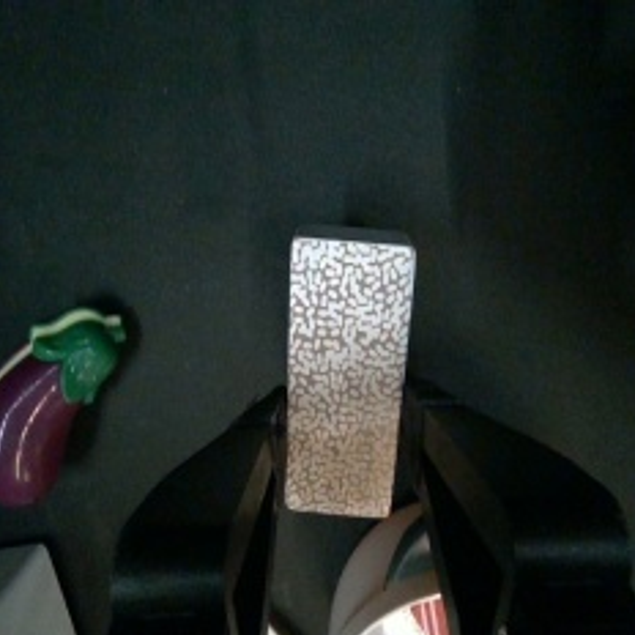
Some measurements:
**For my lab report, what is the width of the rice box at (351, 370)? No need to be exact.**
I'd put it at 0.04 m.

